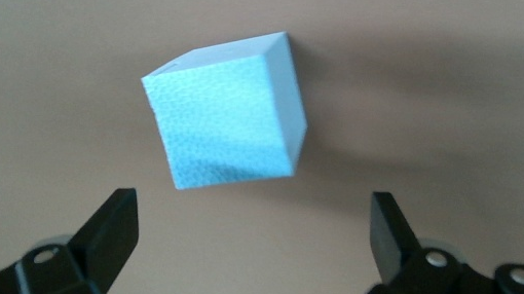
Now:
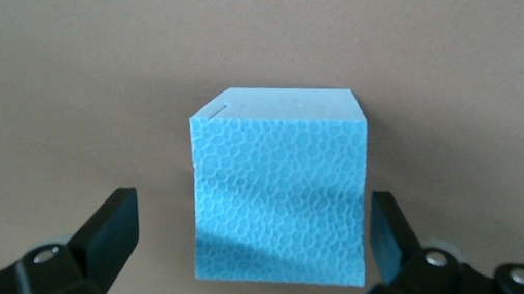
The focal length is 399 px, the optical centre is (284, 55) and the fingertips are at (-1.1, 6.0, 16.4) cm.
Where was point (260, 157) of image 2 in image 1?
[196, 95]
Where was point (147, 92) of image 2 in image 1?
[132, 67]
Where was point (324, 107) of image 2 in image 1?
[245, 50]
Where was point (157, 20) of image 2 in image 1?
[125, 8]
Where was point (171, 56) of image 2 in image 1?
[142, 34]
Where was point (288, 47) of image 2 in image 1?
[228, 8]
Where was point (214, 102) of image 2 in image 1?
[169, 63]
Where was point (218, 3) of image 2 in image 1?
out of view
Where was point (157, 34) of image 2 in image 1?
[128, 20]
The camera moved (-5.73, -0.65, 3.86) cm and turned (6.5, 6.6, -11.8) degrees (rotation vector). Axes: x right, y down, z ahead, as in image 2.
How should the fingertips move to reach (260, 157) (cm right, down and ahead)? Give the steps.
In image 1: (196, 95)
Lens distortion: small
With the camera's turn undone = (196, 95) rotated by (-6.5, -6.6, 11.8) degrees = (133, 119)
Disparity in x = 133 - 260 = -127 px
Pixels from centre = 133 - 284 = -151 px
Depth = (focal length * move right - pixels from centre * move ahead) / disparity = (399 * (-5.73) - (-151) * 3.86) / (-127) = (-2286.27 - (-582.86)) / (-127) = -1703.41 / (-127) = 13.4 cm
Right of the camera = (x - centre x) * depth / focal length = (260 - 284) * 13.4 / 399 = -0.8 cm
Down from the camera = (y - centre y) * depth / focal length = (157 - 55) * 13.4 / 399 = 3.4 cm
Offset = (right, down, depth) - fingertips = (-0.8, 3.4, 13.4) - (-1.1, 6.0, 16.4) = (0.3, -2.6, -3.0) cm
If I closed now, would that point be between the fingertips? no
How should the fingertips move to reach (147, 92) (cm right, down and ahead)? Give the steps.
In image 1: (132, 67)
Lens distortion: small
With the camera's turn undone = (132, 67) rotated by (-6.5, -6.6, 11.8) degrees = (72, 76)
Disparity in x = 72 - 147 = -75 px
Pixels from centre = 72 - 284 = -212 px
Depth = (focal length * move right - pixels from centre * move ahead) / disparity = (399 * (-5.73) - (-212) * 3.86) / (-75) = (-2286.27 - (-818.32)) / (-75) = -1467.95 / (-75) = 19.6 cm
Right of the camera = (x - centre x) * depth / focal length = (147 - 284) * 19.6 / 399 = -6.7 cm
Down from the camera = (y - centre y) * depth / focal length = (92 - 55) * 19.6 / 399 = 1.8 cm
Offset = (right, down, depth) - fingertips = (-6.7, 1.8, 19.6) - (-1.1, 6.0, 16.4) = (-5.6, -4.2, 3.2) cm
If I closed now, would that point be between the fingertips? no
